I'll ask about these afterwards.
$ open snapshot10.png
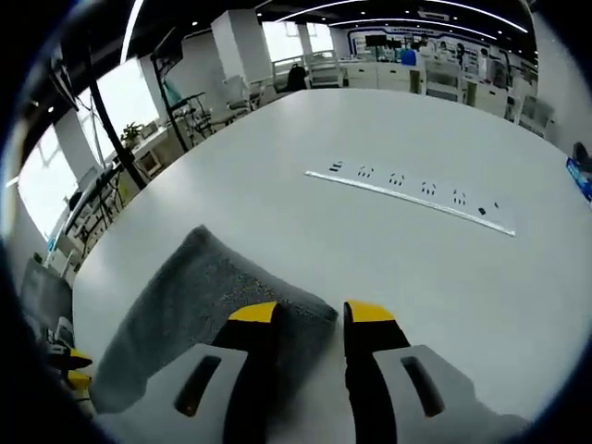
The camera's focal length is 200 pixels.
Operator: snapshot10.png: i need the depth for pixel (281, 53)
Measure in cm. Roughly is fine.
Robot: 372 cm
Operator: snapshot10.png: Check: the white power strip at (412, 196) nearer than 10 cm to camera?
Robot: no
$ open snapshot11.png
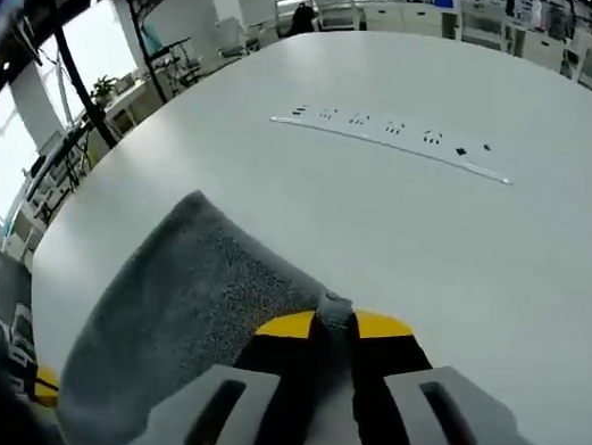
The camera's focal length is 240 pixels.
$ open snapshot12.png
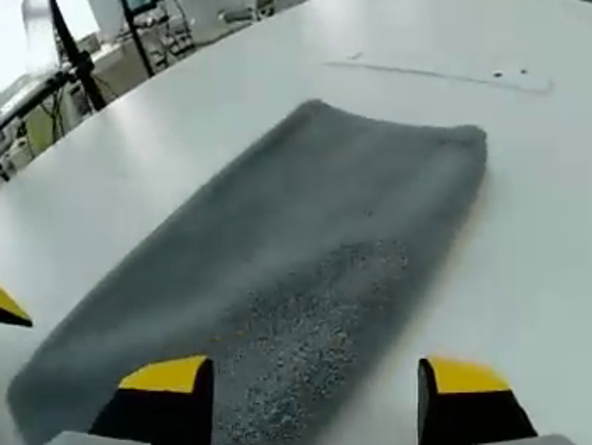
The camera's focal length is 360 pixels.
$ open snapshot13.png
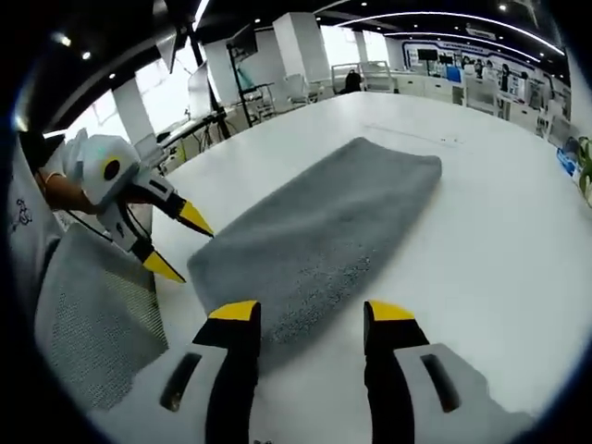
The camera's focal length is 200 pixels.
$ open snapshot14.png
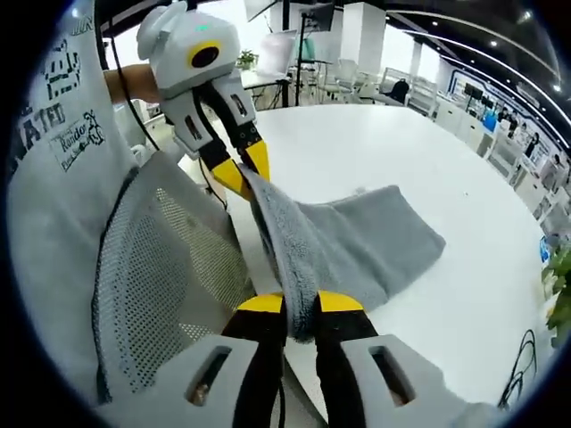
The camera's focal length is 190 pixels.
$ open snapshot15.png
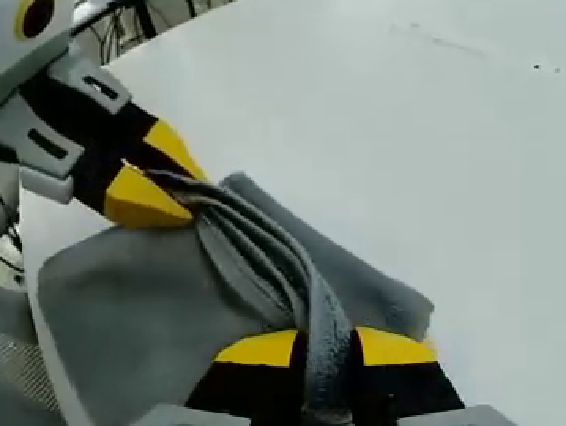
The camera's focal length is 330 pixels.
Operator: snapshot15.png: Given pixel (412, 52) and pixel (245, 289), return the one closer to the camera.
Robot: pixel (245, 289)
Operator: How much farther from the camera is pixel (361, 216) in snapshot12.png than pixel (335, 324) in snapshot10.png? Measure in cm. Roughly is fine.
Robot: 8 cm
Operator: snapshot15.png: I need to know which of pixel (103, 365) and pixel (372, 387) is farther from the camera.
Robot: pixel (103, 365)
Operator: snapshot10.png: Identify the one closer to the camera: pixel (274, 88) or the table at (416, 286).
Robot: the table at (416, 286)
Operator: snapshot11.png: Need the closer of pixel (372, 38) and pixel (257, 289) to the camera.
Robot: pixel (257, 289)
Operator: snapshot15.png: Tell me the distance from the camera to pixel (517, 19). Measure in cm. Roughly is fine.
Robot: 41 cm
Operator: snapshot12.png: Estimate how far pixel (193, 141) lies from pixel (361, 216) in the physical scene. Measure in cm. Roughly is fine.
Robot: 26 cm
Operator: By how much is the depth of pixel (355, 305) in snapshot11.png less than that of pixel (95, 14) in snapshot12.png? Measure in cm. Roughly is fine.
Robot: 331 cm
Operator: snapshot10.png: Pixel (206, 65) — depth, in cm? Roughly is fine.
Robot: 300 cm
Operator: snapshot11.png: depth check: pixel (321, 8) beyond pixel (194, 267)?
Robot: yes
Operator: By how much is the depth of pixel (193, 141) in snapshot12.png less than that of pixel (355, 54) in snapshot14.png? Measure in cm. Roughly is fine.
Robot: 263 cm
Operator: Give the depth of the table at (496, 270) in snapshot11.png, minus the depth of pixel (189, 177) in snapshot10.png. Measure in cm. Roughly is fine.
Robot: -25 cm
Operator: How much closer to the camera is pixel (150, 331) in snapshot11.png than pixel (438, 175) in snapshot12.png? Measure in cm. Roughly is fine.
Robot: 8 cm
